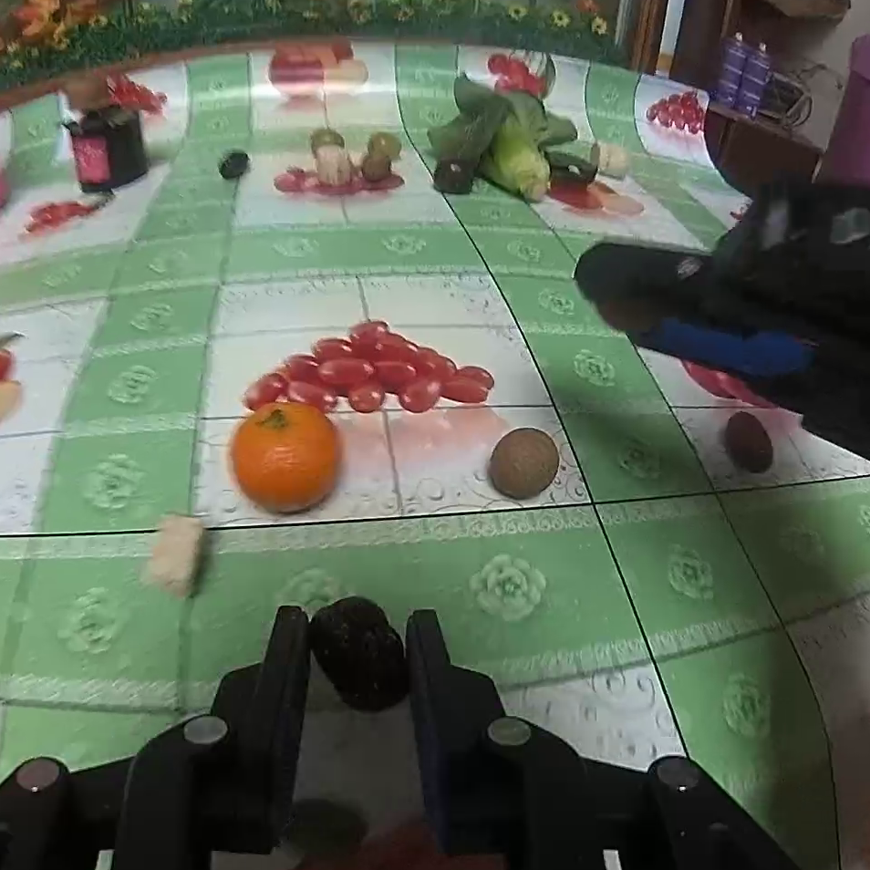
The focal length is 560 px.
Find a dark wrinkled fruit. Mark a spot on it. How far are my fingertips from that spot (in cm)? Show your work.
Where the fingertips would meet: pixel (357, 625), depth ≈ 13.1 cm
Dark wrinkled fruit: pixel (355, 642), depth ≈ 11.6 cm
Forward = object depth − fingertip depth = 11.6 − 13.1 = -1.5 cm
Right of the fingertips ≈ 0.0 cm
Down from the fingertips ≈ 0.0 cm
Straight-line distance = √(forward² + right² + down²) = √((-1.5)² + 0.0² + 0.0²) = 1.5 cm
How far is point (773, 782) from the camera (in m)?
0.118
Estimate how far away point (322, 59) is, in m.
0.413
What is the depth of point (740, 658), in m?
0.145
